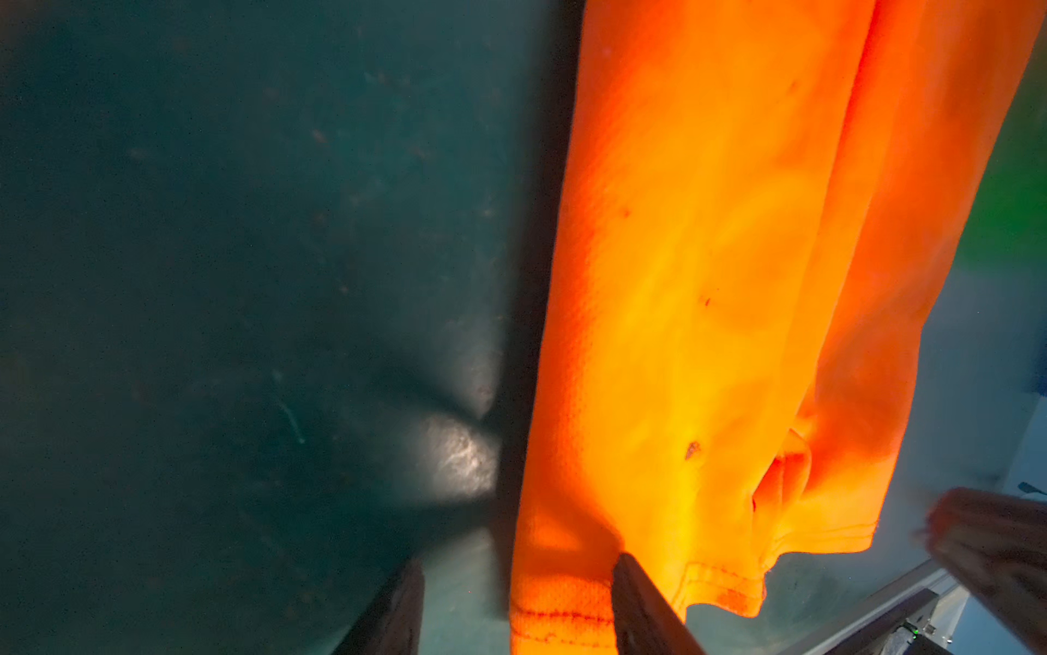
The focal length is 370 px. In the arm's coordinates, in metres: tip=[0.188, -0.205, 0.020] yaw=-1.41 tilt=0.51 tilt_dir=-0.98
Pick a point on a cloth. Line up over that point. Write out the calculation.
Cloth: at (783, 135)
Where the gripper would land: (515, 553)
Offset right in the picture ≈ 0.075 m
Offset up in the picture ≈ 0.097 m
Picture right, in the arm's axes = (cos(yaw), sin(yaw)) = (cos(-1.41), sin(-1.41)) = (0.160, -0.987)
Picture up, in the arm's axes = (-sin(yaw), cos(yaw)) = (0.987, 0.160)
Move = offset right × picture right + offset up × picture up = 0.075 × (0.160, -0.987) + 0.097 × (0.987, 0.160) = (0.108, -0.059) m
New position = tip + move = (0.188, -0.205) + (0.108, -0.059) = (0.296, -0.264) m
Length of the move = √(0.108² + (-0.059)²) = 0.123 m
Lined up to begin with (within 0.02 m)? 0.123 ≥ 0.02, so no
